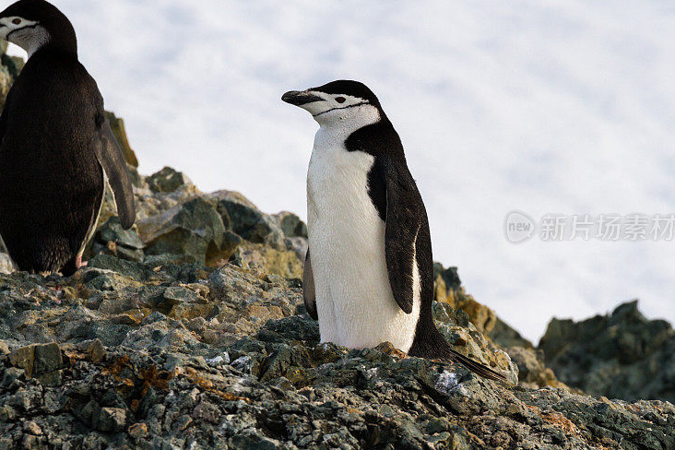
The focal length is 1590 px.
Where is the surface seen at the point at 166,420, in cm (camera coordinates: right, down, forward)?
(-65, 74, 602)

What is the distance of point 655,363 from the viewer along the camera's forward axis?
29963 mm

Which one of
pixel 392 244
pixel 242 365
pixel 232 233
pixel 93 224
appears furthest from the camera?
pixel 232 233

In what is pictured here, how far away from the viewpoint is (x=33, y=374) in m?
6.43

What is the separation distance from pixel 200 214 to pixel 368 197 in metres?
8.35

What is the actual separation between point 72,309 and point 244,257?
258 inches

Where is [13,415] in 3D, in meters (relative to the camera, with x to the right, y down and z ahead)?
(-1.23, 0.72, 6.04)

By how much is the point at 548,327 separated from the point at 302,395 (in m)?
28.4

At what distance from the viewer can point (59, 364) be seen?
6471 mm

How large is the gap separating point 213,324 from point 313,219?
1006 millimetres

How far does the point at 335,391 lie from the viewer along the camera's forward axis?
6765mm

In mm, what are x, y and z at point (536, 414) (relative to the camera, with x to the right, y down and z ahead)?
(912, 869, 7289)

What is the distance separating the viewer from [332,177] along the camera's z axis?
9.30 m

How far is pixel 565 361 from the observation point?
31.9m

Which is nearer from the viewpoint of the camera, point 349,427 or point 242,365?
point 349,427

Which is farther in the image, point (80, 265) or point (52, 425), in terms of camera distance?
point (80, 265)

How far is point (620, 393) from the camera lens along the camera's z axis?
2943cm

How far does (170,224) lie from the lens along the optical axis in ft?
57.1

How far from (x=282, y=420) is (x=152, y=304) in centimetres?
514

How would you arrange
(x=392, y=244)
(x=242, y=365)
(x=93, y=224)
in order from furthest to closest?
(x=93, y=224) → (x=392, y=244) → (x=242, y=365)

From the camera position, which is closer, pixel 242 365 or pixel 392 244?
pixel 242 365

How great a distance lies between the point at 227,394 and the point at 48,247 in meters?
7.74

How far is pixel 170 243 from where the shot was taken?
17224mm
